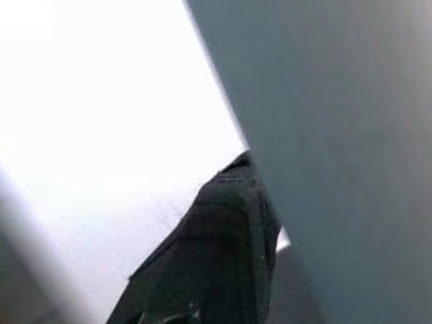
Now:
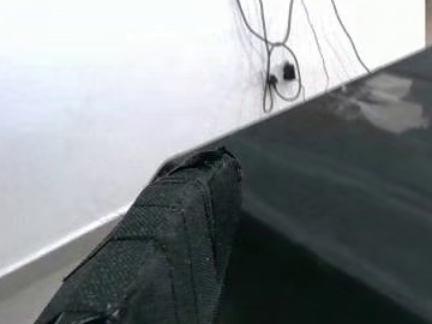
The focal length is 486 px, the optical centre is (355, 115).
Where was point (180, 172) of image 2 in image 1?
on the gripper
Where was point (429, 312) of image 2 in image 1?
out of view
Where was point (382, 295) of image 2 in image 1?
out of view
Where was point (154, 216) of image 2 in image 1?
on the gripper
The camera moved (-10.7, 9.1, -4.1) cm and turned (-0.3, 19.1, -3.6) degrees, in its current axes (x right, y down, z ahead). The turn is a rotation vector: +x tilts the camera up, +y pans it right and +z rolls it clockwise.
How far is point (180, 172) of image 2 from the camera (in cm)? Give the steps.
In image 1: it moves with the camera, so can't triangulate
Depth by eye ≈ 8.9 cm
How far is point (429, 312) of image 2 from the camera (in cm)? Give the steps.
In image 1: out of view, so can't triangulate
Depth by eye ≈ 21.6 cm
